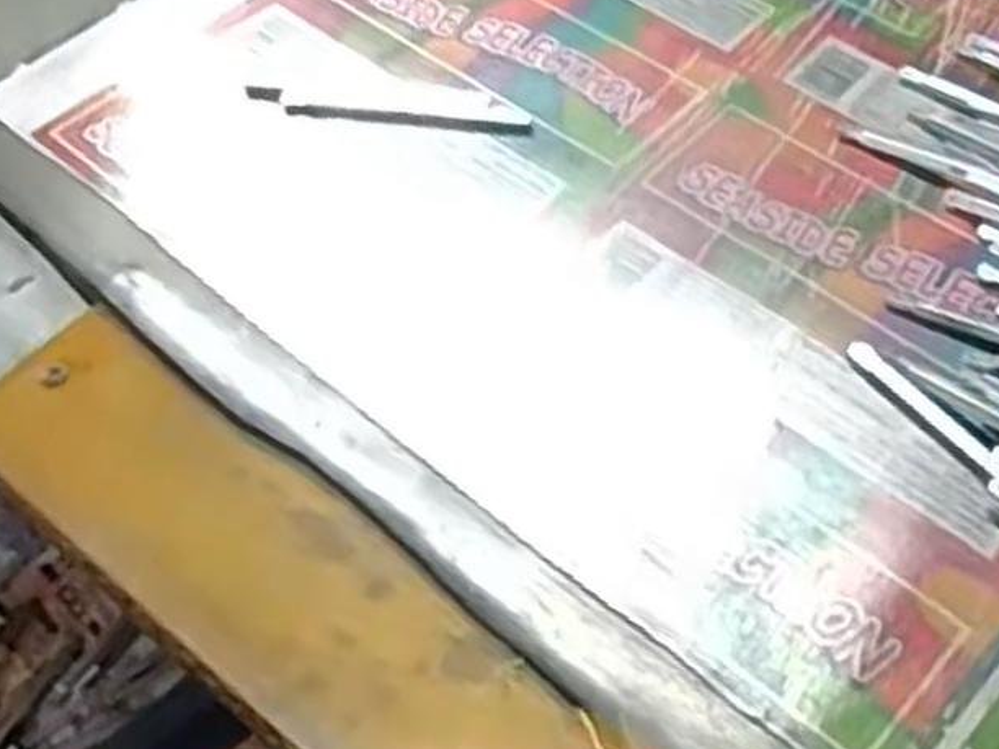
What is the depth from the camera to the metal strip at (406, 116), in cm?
46.0
